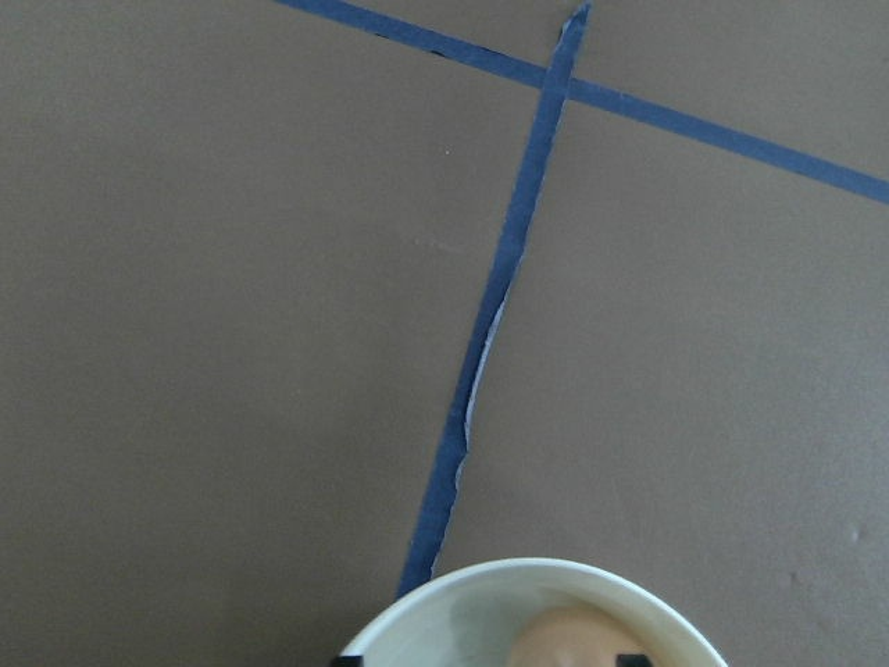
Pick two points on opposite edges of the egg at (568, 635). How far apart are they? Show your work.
Actual span ~ 3.5 cm
Edge pixels: (520, 635), (634, 635)
Span in pixels = 634 - 520 = 114 px
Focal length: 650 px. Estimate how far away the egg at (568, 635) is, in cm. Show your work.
Distance from the camera = focal length * actual span / span in pixels = 650 * 3.5 / 114 = 20.0 cm
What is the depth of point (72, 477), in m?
0.203
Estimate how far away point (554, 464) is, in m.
0.219
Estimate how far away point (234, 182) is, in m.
0.232
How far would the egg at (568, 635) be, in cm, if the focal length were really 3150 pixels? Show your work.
Distance from the camera = focal length * actual span / span in pixels = 3150 * 3.5 / 114 = 96.7 cm
